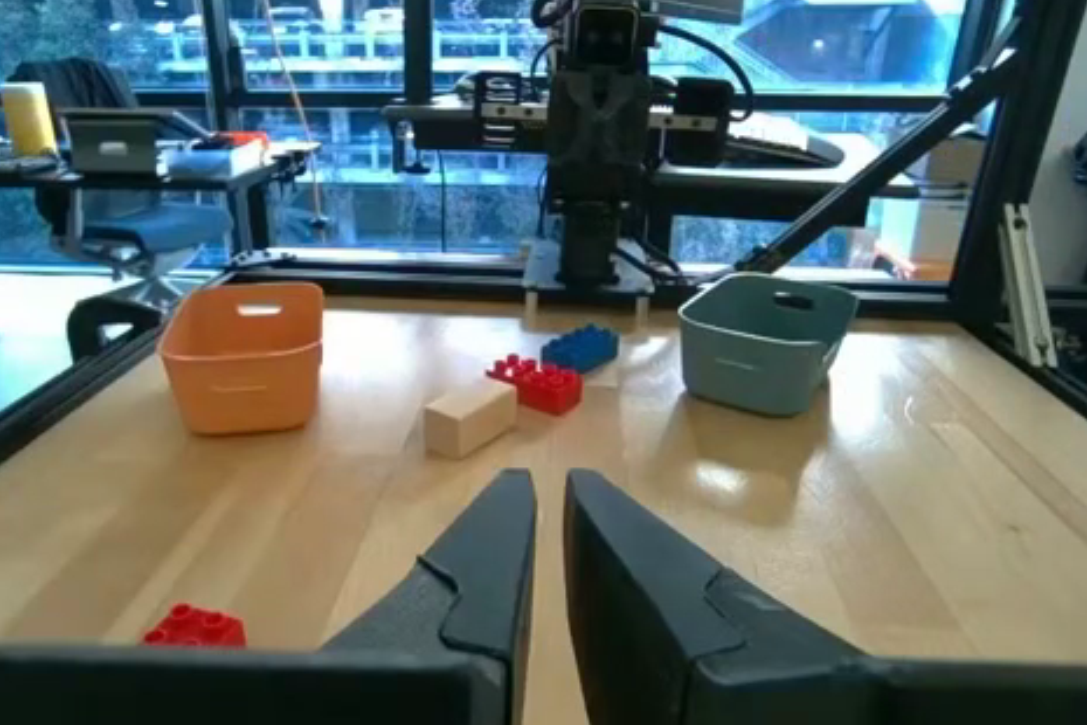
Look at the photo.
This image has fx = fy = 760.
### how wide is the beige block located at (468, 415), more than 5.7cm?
No

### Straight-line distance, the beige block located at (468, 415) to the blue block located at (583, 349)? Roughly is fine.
17cm

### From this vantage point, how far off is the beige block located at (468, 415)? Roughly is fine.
48cm

